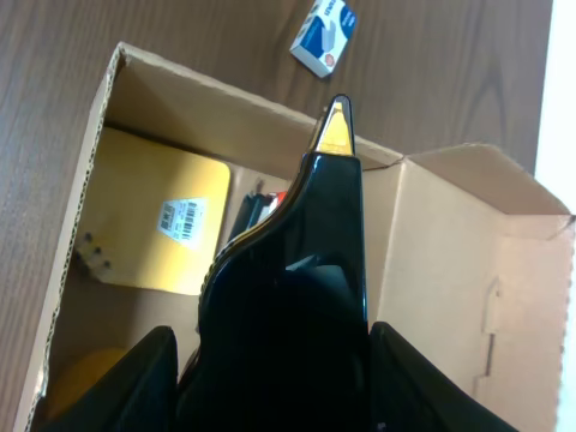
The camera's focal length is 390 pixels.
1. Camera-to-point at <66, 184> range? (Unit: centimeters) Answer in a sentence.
Seen from the camera, the point at <66, 184> lies at a depth of 19.8 cm.
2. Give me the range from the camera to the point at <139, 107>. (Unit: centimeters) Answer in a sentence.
The point at <139, 107> appears at a camera distance of 16.4 cm.
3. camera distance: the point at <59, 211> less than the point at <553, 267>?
Yes.
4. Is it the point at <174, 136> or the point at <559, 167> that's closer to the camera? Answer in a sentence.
Weighing the point at <174, 136> against the point at <559, 167> for camera distance, the nearer is the point at <174, 136>.
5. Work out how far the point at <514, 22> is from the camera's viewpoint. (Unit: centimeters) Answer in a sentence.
In this image, the depth of the point at <514, 22> is roughly 42.5 cm.
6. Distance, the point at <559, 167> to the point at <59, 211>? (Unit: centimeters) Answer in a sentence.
From the point at <559, 167> to the point at <59, 211> it is 48.3 cm.
